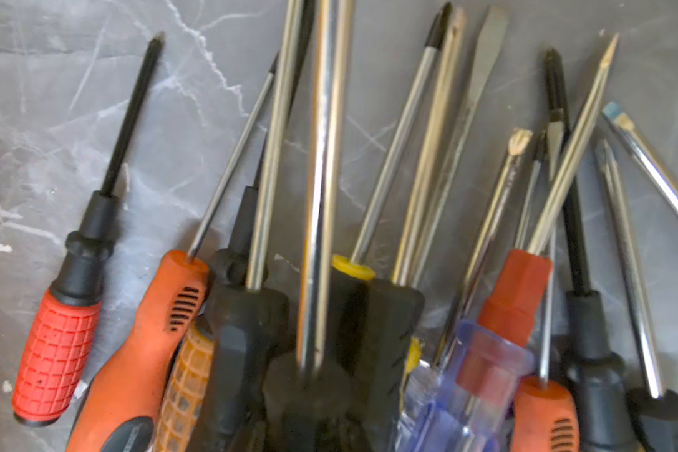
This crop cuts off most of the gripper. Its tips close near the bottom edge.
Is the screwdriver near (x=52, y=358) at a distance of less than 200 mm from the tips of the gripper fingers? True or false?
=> true
